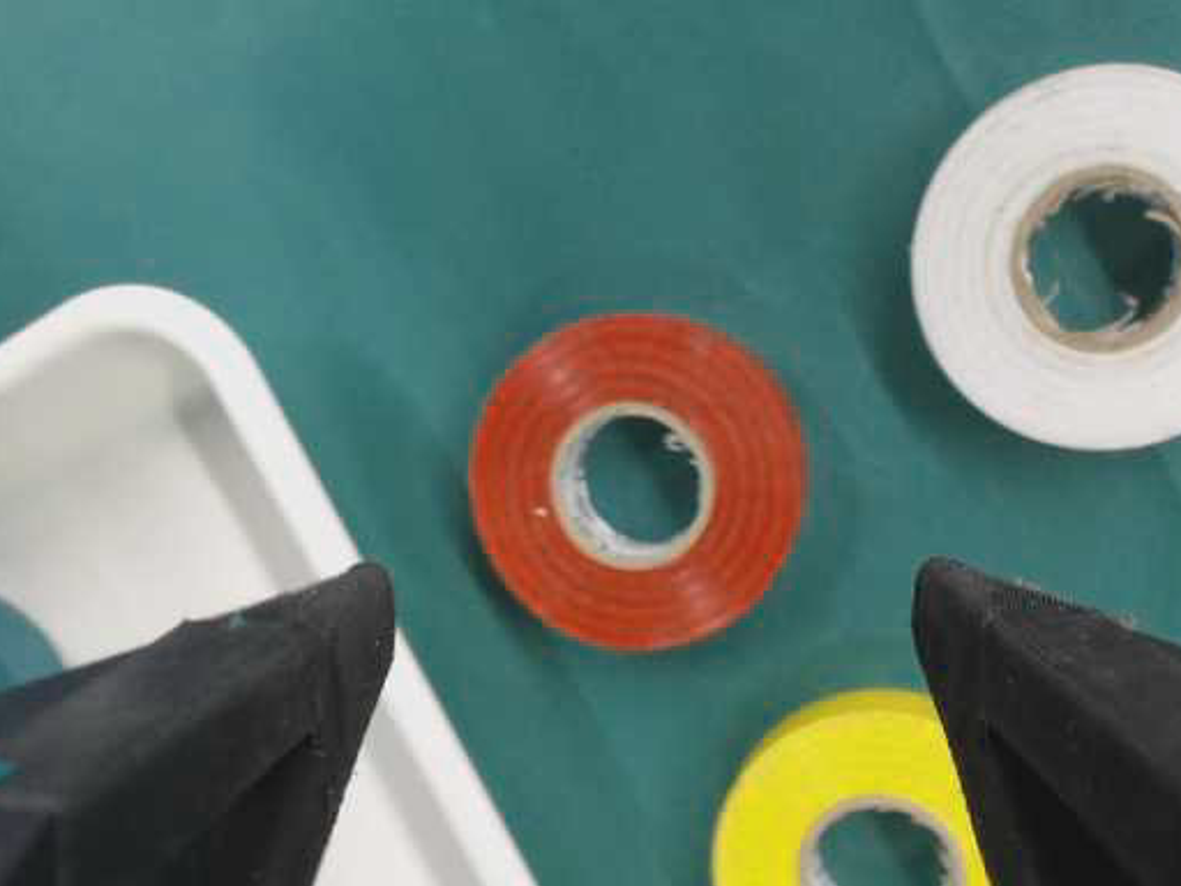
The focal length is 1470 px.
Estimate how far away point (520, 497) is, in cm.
32.6
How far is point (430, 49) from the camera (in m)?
0.332
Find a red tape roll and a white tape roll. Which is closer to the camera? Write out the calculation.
Red tape roll: at (619, 594), depth ≈ 32.5 cm
White tape roll: at (1147, 132), depth ≈ 28.7 cm
Compare the depths: 28.7 < 32.5
Closer to the camera: white tape roll
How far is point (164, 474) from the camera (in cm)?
36.1
